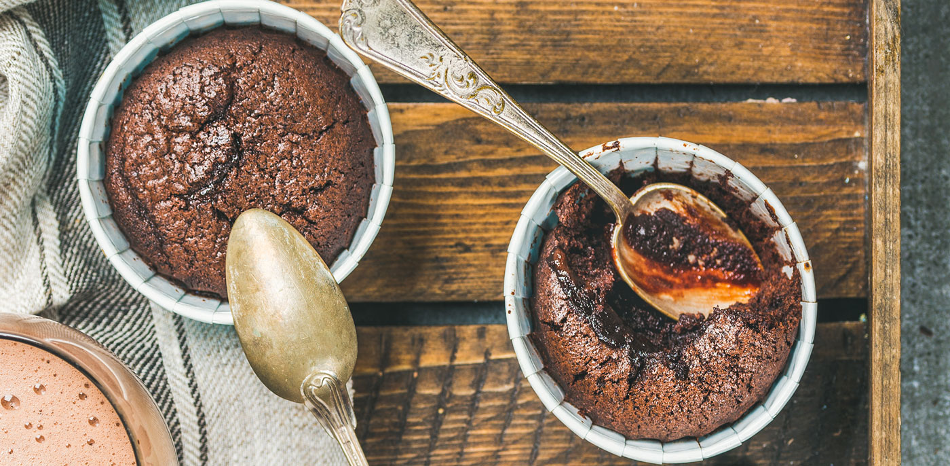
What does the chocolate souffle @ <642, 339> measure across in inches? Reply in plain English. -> To grasp the chocolate souffle @ <642, 339>, the gripper must open about 2.5 inches.
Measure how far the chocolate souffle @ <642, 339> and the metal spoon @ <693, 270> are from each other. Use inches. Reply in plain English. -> The segment joining the chocolate souffle @ <642, 339> and the metal spoon @ <693, 270> has a length of 0.9 inches.
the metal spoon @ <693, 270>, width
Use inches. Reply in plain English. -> The metal spoon @ <693, 270> measures 1.1 inches across.
